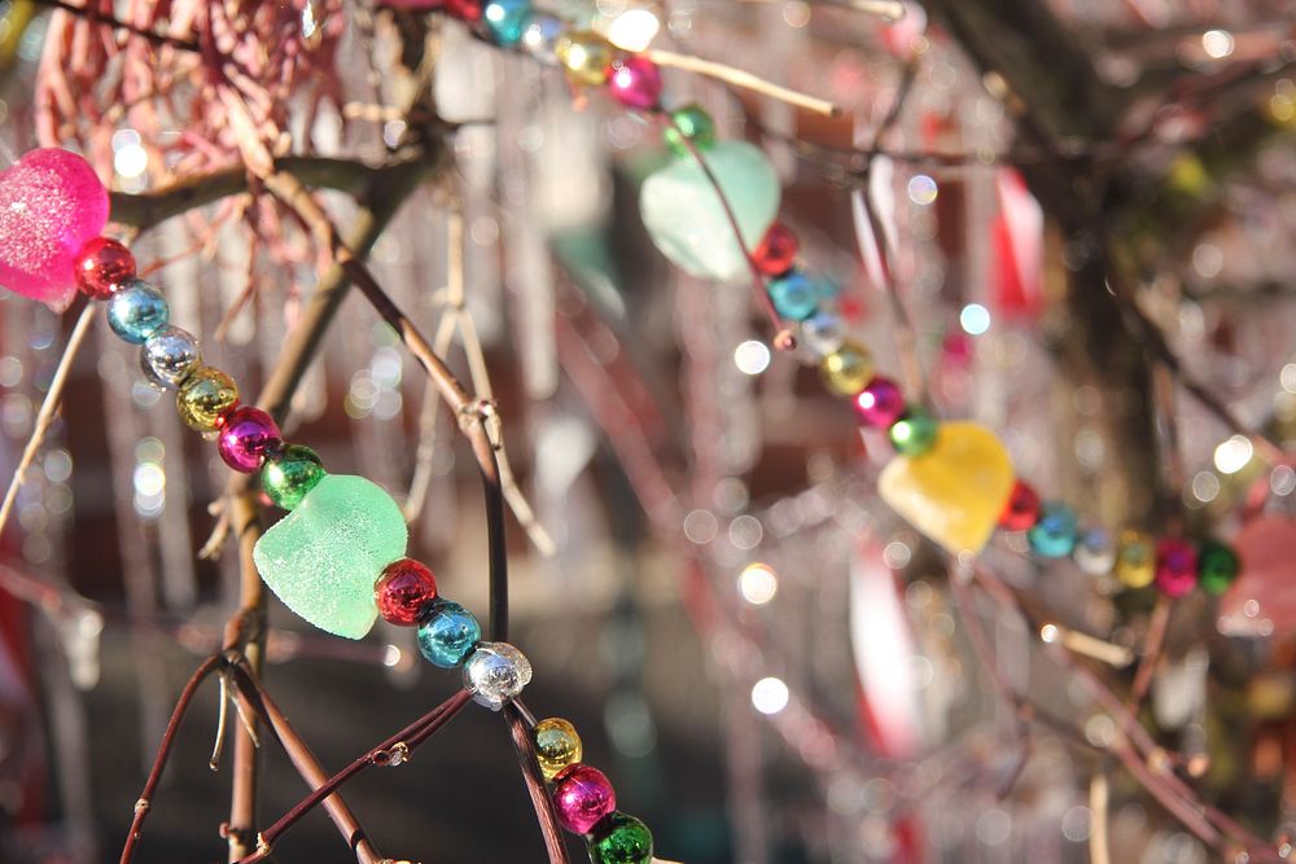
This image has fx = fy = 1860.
The frosted glass bead at pixel (704,213) is roughly 1.0 inches across.
Between the yellow heart-shaped glass bead at pixel (951,486) and the frosted glass bead at pixel (704,213), the distance is 2.9 inches.
The frosted glass bead at pixel (704,213) sits 13.7 inches from the camera.
Width-wise, the yellow heart-shaped glass bead at pixel (951,486) comes in at 1.0 inches.
Between the green glass bead at pixel (333,553) and the yellow heart-shaped glass bead at pixel (951,486), the one that lies farther from the camera is the yellow heart-shaped glass bead.
